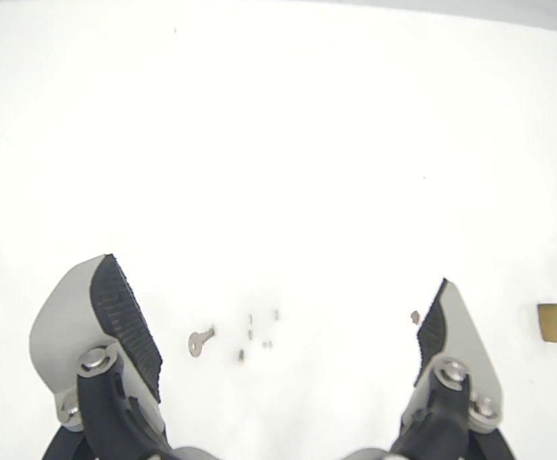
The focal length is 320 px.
camera depth of point (x=94, y=311) = 10 centimeters
3D distance between point (x=235, y=274) and point (x=409, y=208) = 20 centimeters
point (x=116, y=456) to point (x=478, y=299) straight line = 37 centimeters
point (x=235, y=274) depth value = 28 centimeters
camera-to-point (x=409, y=208) distance = 34 centimeters
greater camera distance (point (x=50, y=270), point (x=116, y=456)) = point (x=50, y=270)
measured distance point (x=94, y=311) to point (x=470, y=93) = 45 centimeters
range to point (x=478, y=299) = 33 centimeters
